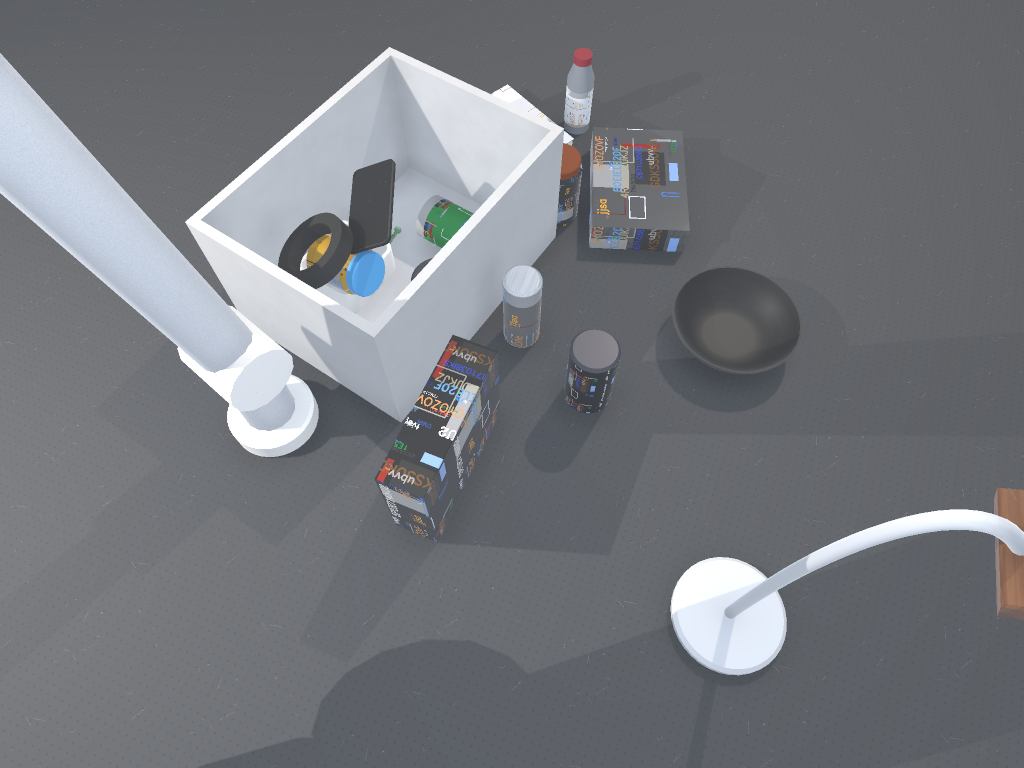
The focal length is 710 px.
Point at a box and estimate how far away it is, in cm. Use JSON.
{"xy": [638, 190], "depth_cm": 113.0}
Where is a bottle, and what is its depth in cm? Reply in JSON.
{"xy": [579, 93], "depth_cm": 118.7}
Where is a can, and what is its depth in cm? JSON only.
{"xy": [522, 305], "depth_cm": 95.2}
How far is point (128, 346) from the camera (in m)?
1.052
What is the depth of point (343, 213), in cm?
112.6
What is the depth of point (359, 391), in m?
0.995
